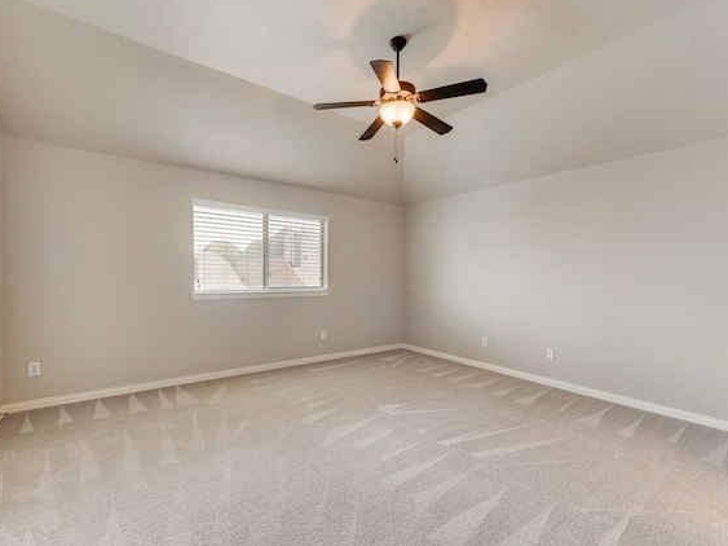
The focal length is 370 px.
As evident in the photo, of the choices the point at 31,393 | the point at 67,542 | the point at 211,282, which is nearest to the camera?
the point at 67,542

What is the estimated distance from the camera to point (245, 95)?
346cm

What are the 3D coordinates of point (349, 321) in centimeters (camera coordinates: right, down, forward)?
(-24, 76, 575)

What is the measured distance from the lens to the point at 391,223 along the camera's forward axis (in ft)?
20.5

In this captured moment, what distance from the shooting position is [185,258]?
13.7 feet

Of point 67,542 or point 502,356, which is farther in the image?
point 502,356

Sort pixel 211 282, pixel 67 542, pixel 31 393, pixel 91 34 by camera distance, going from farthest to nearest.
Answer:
pixel 211 282, pixel 31 393, pixel 91 34, pixel 67 542

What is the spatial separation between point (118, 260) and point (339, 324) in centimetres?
305

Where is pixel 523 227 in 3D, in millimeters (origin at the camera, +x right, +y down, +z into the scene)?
(2035, -593, 4842)

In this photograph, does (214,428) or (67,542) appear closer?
(67,542)

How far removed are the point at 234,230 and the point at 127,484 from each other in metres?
3.06

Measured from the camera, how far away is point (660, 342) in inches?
147

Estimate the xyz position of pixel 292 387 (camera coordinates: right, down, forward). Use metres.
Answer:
(-0.83, 1.31, 4.16)

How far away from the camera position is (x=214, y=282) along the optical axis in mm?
4477

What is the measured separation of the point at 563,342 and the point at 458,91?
10.9ft

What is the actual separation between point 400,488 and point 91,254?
3628 millimetres

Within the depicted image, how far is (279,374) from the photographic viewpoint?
466 cm

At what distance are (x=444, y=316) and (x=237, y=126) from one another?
393cm

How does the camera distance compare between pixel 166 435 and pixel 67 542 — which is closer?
pixel 67 542

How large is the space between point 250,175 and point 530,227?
363 centimetres

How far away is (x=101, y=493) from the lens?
2.09 meters

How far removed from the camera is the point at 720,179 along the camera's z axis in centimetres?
341

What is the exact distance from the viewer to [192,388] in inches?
158
